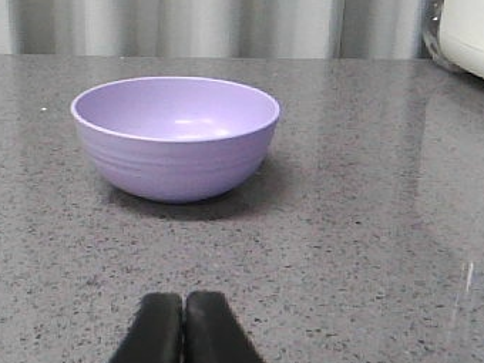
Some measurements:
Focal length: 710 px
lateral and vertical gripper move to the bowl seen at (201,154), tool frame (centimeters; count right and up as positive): (1.2, -6.4)
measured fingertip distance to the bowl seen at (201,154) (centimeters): 27.9
